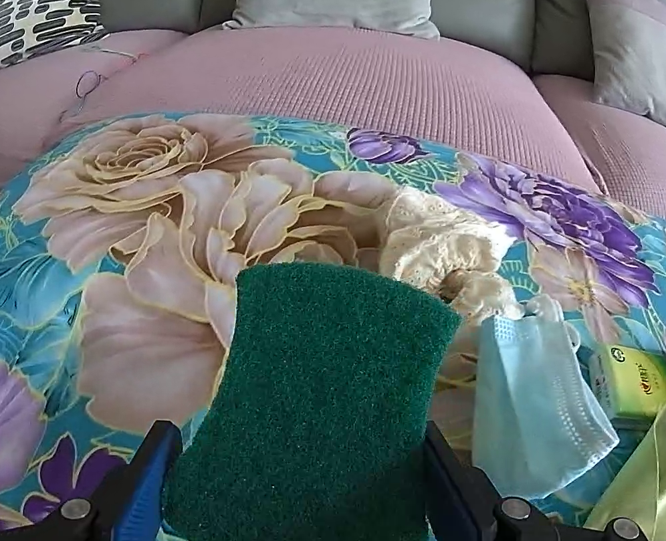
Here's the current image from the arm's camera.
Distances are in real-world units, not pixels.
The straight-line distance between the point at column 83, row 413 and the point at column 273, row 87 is 42 cm.
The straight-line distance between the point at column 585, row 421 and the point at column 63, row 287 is 29 cm.
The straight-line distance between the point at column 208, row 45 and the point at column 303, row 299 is 66 cm.
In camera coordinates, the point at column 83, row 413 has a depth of 17 cm.
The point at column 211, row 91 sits 46 cm from the camera.
